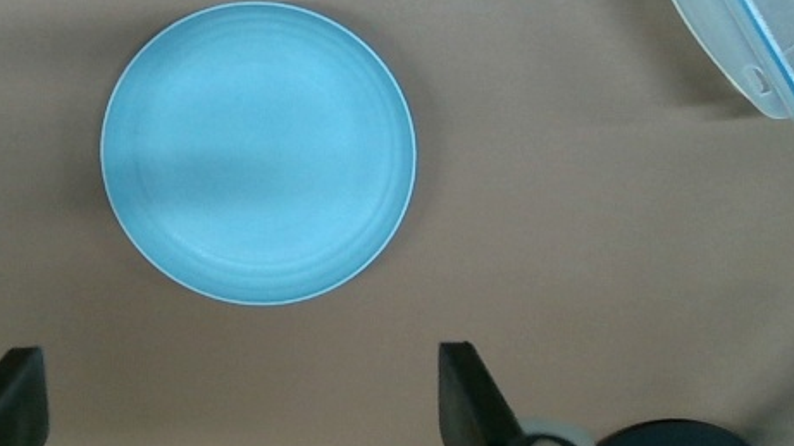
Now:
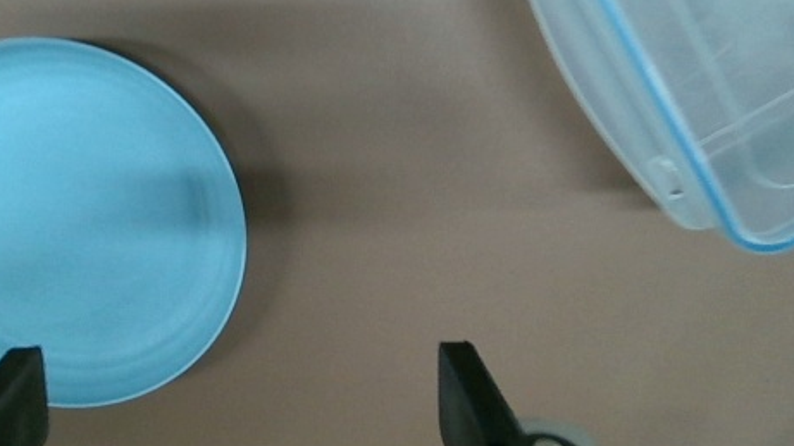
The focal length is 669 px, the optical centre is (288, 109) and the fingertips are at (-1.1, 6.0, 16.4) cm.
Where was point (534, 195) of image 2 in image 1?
[636, 111]
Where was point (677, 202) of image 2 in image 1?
[765, 98]
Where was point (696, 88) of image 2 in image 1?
[782, 9]
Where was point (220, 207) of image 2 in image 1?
[390, 134]
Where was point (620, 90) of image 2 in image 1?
[724, 13]
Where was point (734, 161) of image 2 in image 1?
out of view
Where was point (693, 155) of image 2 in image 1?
[779, 60]
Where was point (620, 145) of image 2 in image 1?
[718, 58]
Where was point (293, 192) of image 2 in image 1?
[446, 118]
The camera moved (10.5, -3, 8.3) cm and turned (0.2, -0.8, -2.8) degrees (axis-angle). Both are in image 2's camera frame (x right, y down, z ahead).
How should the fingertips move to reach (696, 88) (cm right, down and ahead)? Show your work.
In image 1: (782, 9)
Lens distortion: small
Corrected for the turn = (782, 9) rotated by (-0.2, 0.8, 2.8) degrees = (801, 35)
Disparity in x = 801 − 696 = 105 px
Pixels from centre = 801 − 288 = 513 px
Depth = (focal length × move right − pixels from centre × move ahead) ÷ disparity = (669 × 10.5 − 513 × 8.3) ÷ 105 = (7024.5 − 4257.9) ÷ 105 = 2766.6 ÷ 105 = 26.3 cm
Right of the camera ≈ 16.2 cm
Down from the camera ≈ -0.8 cm
Offset = (right, down, depth) − fingertips = (16.2, -0.8, 26.3) − (-1.1, 6.0, 16.4) = (17.3, -6.8, 9.9) cm
If I closed now, would that point be between the fingertips? no
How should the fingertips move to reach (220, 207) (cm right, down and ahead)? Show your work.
In image 1: (390, 134)
Lens distortion: small
Corrected for the turn = (390, 134) rotated by (-0.2, 0.8, 2.8) degrees = (398, 142)
Disparity in x = 398 − 220 = 178 px
Pixels from centre = 398 − 288 = 110 px
Depth = (focal length × move right − pixels from centre × move ahead) ÷ disparity = (669 × 10.5 − 110 × 8.3) ÷ 178 = (7024.5 − 913) ÷ 178 = 6111.5 ÷ 178 = 34.3 cm
Right of the camera = (x − centre x) × depth ÷ focal length = (220 − 288) × 34.3 ÷ 669 = -3.5 cm
Down from the camera = (y − centre y) × depth ÷ focal length = (207 − 109) × 34.3 ÷ 669 = 5.0 cm
Offset = (right, down, depth) − fingertips = (-3.5, 5.0, 34.3) − (-1.1, 6.0, 16.4) = (-2.4, -1.0, 17.9) cm
If I closed now, would that point be between the fingertips? no
